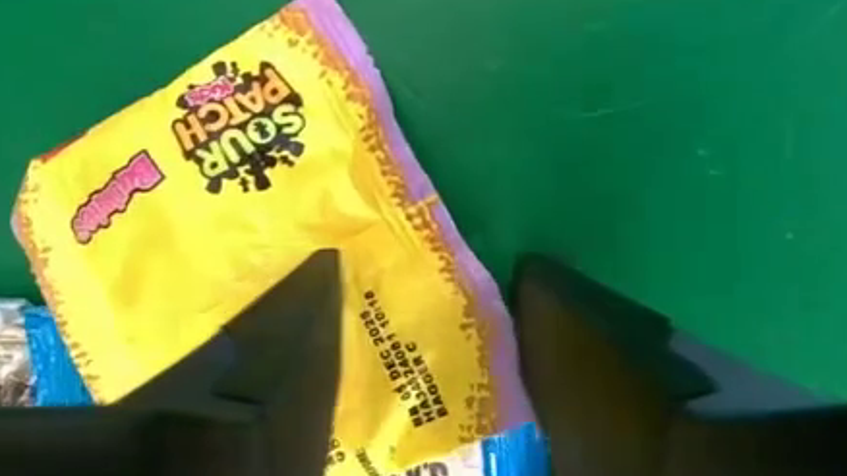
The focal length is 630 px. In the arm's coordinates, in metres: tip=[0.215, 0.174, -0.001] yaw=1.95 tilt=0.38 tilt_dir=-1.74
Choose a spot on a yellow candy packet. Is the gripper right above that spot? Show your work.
Yellow candy packet: at (252, 169)
Spot straight below the gripper: (438, 274)
Error right in the picture ≈ -0.031 m
Error up in the picture ≈ 0.019 m
Picture right, in the arm's axes = (cos(yaw), sin(yaw)) = (cos(1.95), sin(1.95)) = (-0.370, 0.929)
Picture up, in the arm's axes = (-sin(yaw), cos(yaw)) = (-0.929, -0.370)
Move = error right × picture right + error up × picture up = -0.031 × (-0.370, 0.929) + 0.019 × (-0.929, -0.370) = (-0.006, -0.036) m
New position = tip + move = (0.215, 0.174) + (-0.006, -0.036) = (0.209, 0.138) m
Length of the move = √((-0.006)² + (-0.036)²) = 0.036 m
Lined up (within 0.02 m)? 0.036 ≥ 0.02, so no
